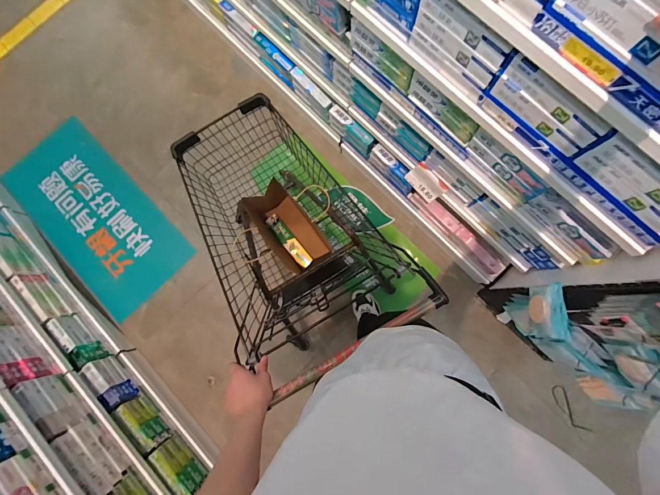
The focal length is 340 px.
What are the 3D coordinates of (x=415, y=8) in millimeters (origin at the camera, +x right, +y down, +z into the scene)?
(190, -531, 745)

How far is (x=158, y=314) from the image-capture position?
5.043 ft

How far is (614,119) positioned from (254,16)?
139.4cm

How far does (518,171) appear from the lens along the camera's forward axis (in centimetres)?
86.1

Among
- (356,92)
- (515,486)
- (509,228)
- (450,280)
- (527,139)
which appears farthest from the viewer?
(450,280)

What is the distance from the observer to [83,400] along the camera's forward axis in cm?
120.7

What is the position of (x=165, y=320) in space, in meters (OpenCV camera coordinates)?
(-0.761, 0.337, 1.546)

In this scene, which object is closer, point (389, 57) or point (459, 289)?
point (389, 57)

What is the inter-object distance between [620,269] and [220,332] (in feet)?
5.161

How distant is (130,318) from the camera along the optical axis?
5.225ft

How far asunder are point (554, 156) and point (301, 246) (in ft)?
2.510

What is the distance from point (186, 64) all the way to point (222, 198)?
3.669 ft

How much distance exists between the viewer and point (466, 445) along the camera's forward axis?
29.0 cm

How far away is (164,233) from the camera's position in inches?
66.53

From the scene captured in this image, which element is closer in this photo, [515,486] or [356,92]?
[515,486]

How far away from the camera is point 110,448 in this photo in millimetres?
1155

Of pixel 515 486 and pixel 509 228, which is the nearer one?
pixel 515 486

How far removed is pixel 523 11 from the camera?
56.4cm

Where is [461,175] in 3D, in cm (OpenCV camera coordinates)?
(43.2, -23.8, 110.2)

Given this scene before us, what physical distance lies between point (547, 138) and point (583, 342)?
0.652m

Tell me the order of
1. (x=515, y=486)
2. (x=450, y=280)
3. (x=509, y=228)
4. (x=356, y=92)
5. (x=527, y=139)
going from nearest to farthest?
1. (x=515, y=486)
2. (x=527, y=139)
3. (x=509, y=228)
4. (x=356, y=92)
5. (x=450, y=280)

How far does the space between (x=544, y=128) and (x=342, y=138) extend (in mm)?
924

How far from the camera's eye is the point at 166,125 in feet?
5.537
